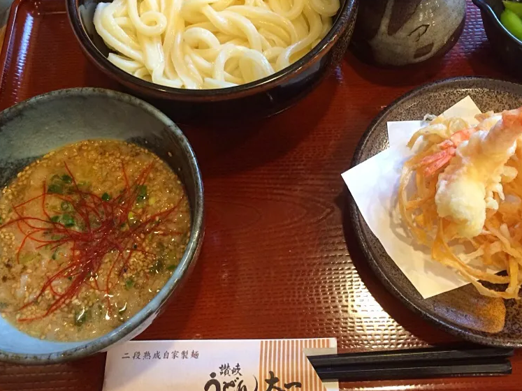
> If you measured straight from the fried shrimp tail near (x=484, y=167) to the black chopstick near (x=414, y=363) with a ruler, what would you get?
Looks like 11.4 cm.
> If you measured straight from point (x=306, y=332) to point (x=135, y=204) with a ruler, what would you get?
Looks like 12.4 cm.
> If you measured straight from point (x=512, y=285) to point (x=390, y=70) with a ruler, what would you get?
Looks like 17.0 cm.
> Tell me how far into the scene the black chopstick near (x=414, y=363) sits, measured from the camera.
The camera is 35.5 cm from the black chopstick near (x=414, y=363).
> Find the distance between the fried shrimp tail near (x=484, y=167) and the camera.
35.3 cm, roughly.
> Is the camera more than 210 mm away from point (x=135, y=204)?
yes
